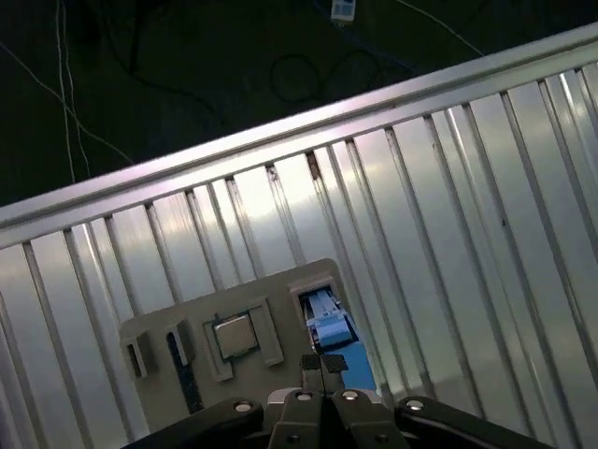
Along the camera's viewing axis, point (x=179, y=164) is 349mm out.
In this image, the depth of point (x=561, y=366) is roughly 354mm.
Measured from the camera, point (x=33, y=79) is 1184mm away.
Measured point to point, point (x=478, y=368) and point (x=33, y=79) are 1457mm apart.
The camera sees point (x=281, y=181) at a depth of 354mm.
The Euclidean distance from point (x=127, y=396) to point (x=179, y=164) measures 223mm.
